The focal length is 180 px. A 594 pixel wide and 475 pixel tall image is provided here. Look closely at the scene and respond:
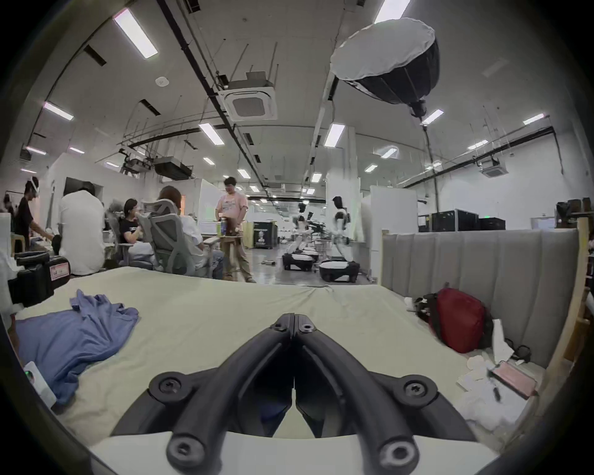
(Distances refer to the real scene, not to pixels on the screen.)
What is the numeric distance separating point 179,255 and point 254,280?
1724 mm

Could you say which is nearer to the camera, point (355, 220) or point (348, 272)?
point (348, 272)

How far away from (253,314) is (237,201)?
2.408 metres

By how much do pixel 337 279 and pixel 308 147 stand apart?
560.0 centimetres

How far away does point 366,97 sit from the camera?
153.61 inches

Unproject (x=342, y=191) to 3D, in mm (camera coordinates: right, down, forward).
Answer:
(1579, -1625, 5943)

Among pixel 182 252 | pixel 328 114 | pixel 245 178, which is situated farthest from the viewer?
pixel 245 178

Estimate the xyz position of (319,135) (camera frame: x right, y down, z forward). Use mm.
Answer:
(833, -3783, 5777)

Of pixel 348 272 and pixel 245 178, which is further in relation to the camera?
pixel 245 178

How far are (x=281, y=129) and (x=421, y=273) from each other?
651.6 cm

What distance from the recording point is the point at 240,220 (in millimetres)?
2673

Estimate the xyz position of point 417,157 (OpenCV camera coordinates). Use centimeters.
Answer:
(526.3, -350.3, 604.9)

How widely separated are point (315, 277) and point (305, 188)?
17.240ft

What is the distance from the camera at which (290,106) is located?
4.474m

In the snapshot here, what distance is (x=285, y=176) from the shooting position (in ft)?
26.326

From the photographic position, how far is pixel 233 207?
266.6cm

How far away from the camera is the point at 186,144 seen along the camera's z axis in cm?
567.1

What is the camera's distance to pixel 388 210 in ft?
9.760

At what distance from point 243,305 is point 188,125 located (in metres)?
6.167

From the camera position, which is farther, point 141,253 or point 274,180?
point 274,180

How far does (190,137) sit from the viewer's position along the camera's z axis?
527.5cm

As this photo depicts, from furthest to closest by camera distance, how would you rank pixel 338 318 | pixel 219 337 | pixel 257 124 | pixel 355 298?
pixel 257 124, pixel 355 298, pixel 338 318, pixel 219 337

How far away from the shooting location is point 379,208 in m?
3.004
